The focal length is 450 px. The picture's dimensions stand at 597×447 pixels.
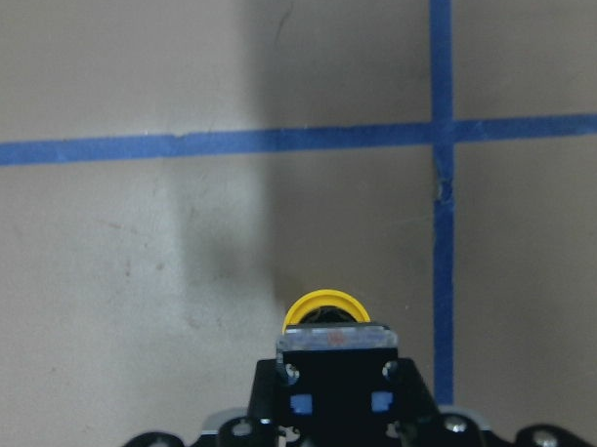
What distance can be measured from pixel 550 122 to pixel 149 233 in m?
0.19

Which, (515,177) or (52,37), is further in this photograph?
(515,177)

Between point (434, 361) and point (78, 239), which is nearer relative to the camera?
point (78, 239)

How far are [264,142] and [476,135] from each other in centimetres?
9.8

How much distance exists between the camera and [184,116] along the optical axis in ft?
0.65

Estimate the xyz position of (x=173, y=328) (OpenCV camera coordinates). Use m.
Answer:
(-0.058, 0.049, 0.212)

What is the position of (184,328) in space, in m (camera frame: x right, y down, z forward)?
(-0.053, 0.049, 0.212)

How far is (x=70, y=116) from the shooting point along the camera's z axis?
0.20 metres

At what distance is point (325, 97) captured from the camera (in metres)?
0.20

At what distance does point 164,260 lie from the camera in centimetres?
20.7

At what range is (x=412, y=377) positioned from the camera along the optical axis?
14.1 cm

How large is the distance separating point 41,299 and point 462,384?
205 mm

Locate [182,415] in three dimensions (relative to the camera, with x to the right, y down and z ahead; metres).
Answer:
(-0.056, 0.092, 0.218)

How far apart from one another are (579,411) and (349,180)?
0.566ft

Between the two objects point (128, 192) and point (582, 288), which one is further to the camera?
point (582, 288)

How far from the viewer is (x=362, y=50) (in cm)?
20.0

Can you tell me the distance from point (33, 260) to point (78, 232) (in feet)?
0.08

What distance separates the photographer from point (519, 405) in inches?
9.11

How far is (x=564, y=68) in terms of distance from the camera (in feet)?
0.68

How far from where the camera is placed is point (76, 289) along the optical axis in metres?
0.21

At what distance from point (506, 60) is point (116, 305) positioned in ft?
0.69
